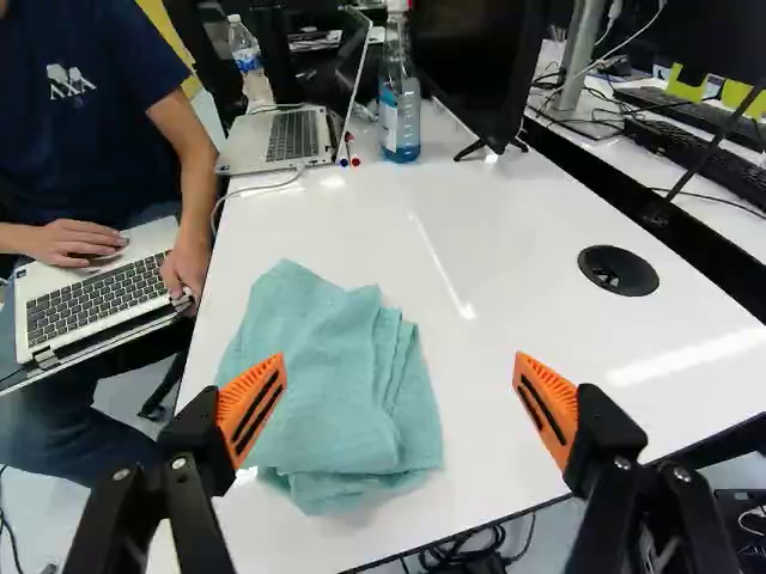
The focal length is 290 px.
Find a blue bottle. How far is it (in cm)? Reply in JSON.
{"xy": [397, 96], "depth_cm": 47.2}
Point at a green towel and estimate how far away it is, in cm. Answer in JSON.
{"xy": [352, 433], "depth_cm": 18.5}
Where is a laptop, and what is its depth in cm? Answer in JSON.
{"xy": [272, 138], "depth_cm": 61.9}
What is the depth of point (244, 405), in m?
0.13
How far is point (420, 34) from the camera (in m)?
0.68
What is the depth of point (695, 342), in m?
0.28
